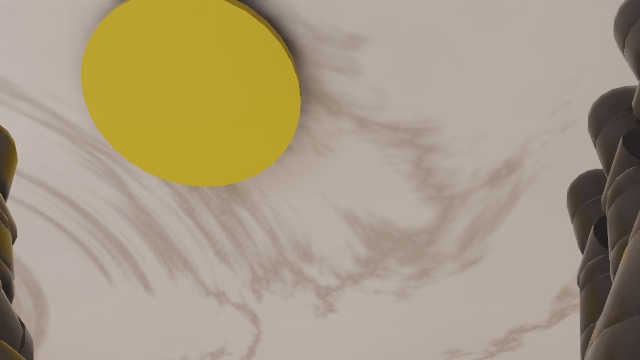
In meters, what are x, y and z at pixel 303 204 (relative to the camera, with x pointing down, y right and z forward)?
(0.015, -0.010, 0.356)

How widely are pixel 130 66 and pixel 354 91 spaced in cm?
11.4

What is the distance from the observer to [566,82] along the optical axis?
30.8 centimetres

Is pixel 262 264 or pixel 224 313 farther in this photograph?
pixel 224 313

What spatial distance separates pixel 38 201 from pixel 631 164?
33.3cm

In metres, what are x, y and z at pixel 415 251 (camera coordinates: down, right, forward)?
(0.047, 0.063, 0.382)

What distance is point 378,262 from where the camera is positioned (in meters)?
0.388

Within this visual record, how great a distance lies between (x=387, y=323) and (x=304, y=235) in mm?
106

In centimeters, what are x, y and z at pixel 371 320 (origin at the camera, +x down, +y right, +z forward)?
(10.2, 3.7, 42.4)

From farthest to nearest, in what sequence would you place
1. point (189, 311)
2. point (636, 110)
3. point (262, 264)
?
point (189, 311) > point (262, 264) > point (636, 110)

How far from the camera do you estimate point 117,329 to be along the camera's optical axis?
425mm

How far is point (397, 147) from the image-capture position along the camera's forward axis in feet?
1.087

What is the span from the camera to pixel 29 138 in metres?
0.324

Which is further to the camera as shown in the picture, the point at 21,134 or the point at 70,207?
the point at 70,207

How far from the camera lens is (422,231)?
37.1cm

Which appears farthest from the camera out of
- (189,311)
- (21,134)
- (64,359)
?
(64,359)

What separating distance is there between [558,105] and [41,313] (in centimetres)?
36.7

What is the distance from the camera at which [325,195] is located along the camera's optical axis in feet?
1.155

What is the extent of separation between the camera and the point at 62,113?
31.4cm

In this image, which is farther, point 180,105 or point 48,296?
point 48,296

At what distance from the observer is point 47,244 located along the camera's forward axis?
1.223 ft

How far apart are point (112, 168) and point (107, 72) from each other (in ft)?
0.231

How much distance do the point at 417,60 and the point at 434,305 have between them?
0.193 meters
